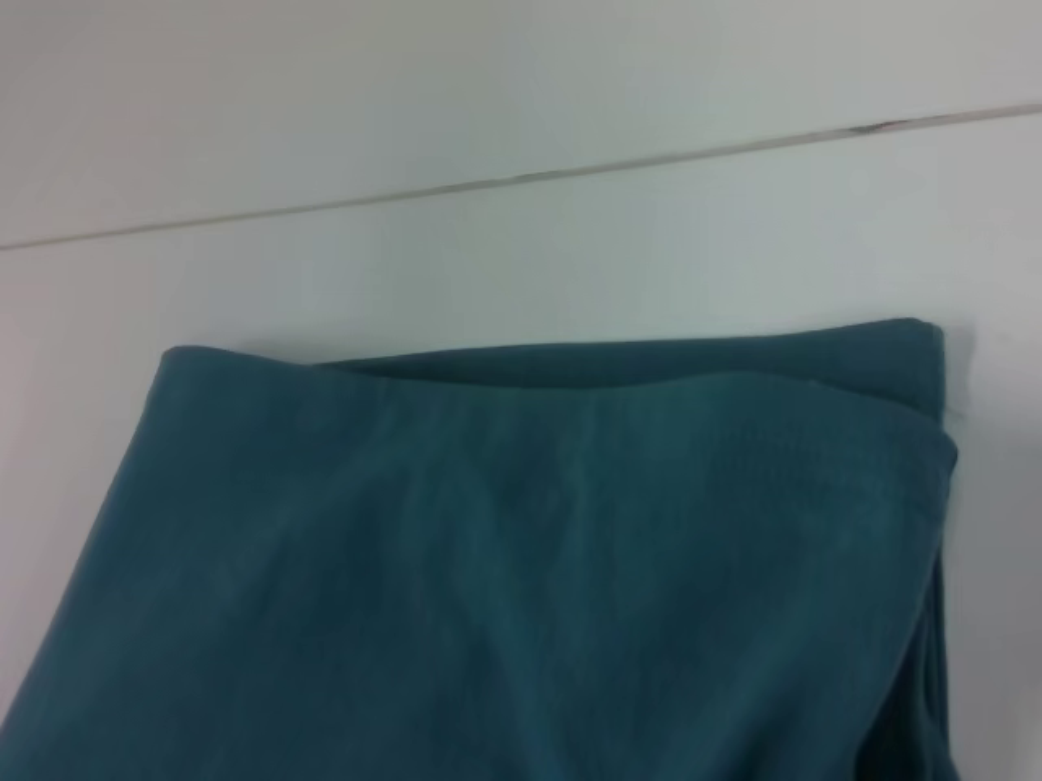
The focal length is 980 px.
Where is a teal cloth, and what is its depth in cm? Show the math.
Pixel: (556, 562)
Endpoints: (83, 550), (938, 550)
Span in pixels = 938 − 83 = 855 px
True span ≈ 23.3 cm
Distance = focal length × true span / span in pixels = 980 × 23.3 / 855 = 26.7 cm
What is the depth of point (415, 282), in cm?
33.8
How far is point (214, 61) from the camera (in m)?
0.448
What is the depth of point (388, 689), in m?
0.239
